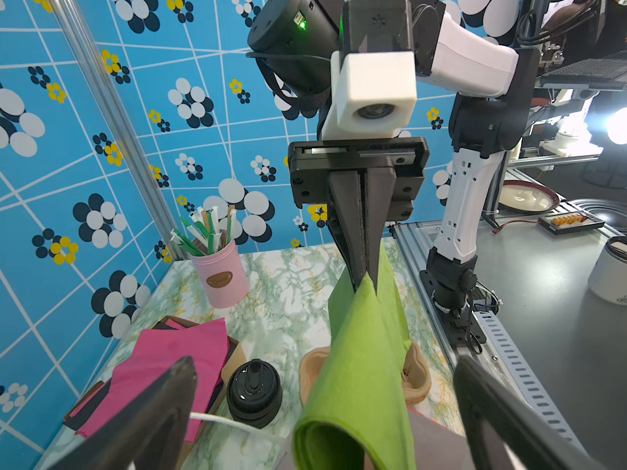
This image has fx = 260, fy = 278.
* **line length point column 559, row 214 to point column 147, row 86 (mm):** 1211
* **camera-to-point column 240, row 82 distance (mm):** 651
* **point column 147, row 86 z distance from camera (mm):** 662
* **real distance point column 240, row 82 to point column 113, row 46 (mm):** 301
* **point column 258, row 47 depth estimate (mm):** 191
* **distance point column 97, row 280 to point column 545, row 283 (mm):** 1035
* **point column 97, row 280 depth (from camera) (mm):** 630
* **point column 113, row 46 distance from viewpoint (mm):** 617
